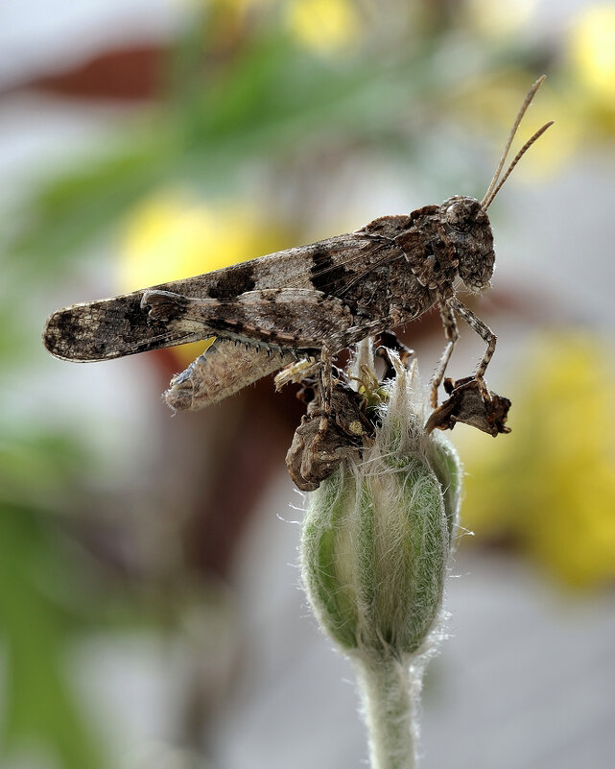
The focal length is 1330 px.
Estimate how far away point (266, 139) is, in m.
0.103
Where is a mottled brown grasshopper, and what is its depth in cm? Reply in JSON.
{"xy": [301, 299], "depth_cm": 8.1}
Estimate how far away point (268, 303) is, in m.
0.081
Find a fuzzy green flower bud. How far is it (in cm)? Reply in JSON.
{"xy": [385, 562], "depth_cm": 6.3}
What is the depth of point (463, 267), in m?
0.081
